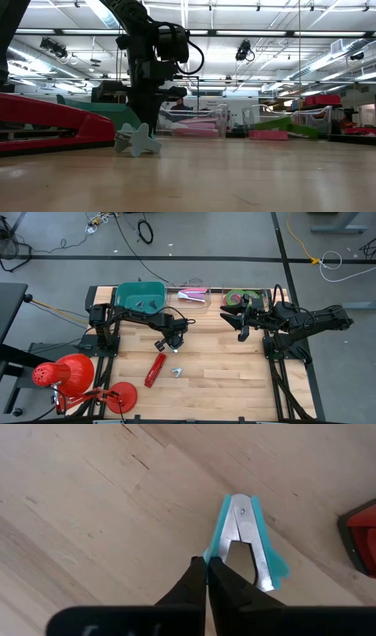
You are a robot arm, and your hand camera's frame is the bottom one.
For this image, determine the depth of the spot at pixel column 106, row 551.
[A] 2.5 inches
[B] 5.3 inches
[B]
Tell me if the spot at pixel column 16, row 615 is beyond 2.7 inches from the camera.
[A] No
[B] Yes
[B]
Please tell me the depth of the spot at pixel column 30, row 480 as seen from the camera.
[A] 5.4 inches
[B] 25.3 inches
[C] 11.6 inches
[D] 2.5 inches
[A]
